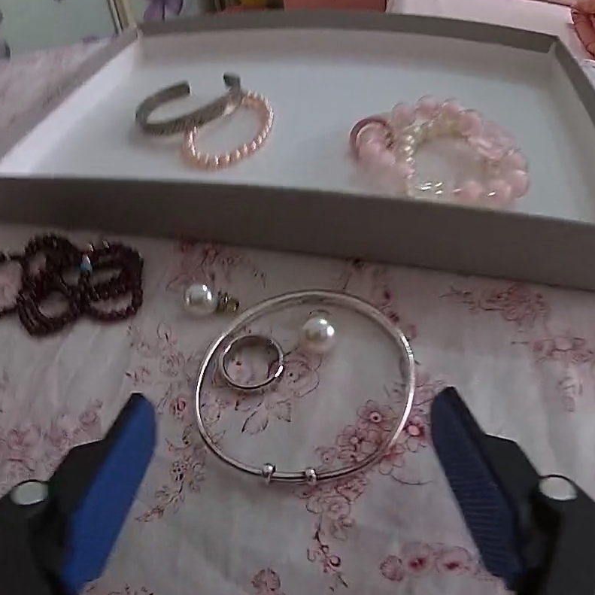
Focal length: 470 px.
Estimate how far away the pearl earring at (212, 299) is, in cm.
17.4
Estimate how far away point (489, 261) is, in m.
0.155
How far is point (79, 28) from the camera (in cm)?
119.8
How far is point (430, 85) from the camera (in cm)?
26.3
